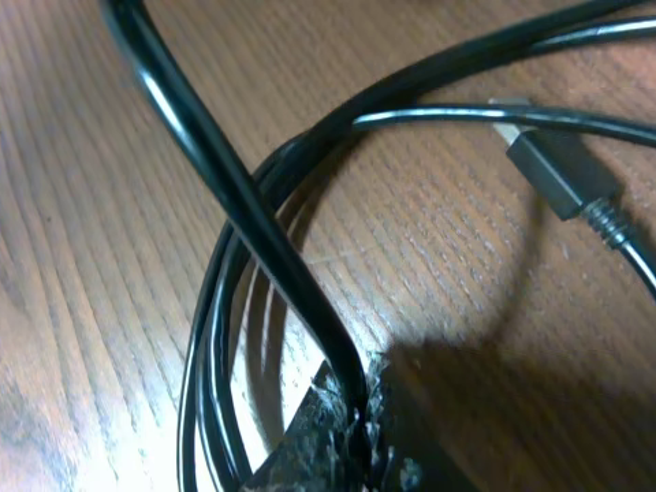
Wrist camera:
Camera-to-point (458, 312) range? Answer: 4.2 in.
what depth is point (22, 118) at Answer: 6.9 in.
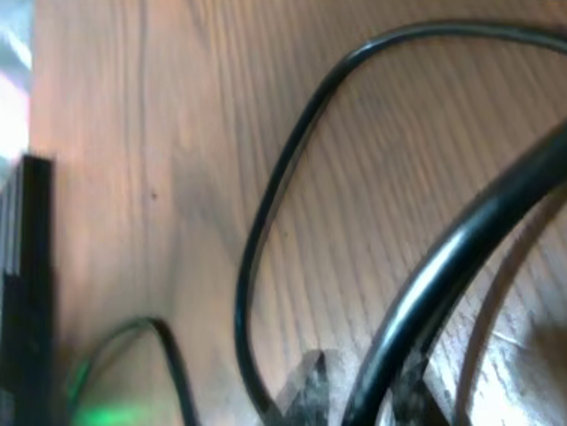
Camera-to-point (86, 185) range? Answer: 13.5 in.
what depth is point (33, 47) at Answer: 21.4 in.
